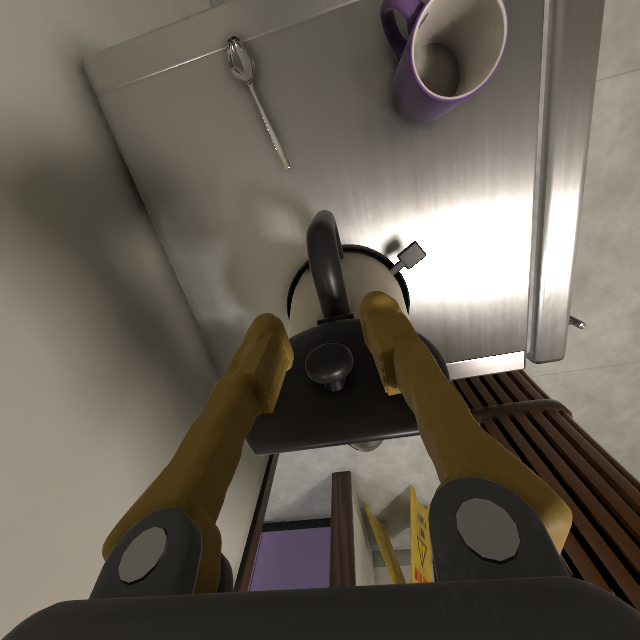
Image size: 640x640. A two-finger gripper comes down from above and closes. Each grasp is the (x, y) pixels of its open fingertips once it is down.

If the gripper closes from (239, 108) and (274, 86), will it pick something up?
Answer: Yes

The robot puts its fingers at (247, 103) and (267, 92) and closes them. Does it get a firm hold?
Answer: Yes

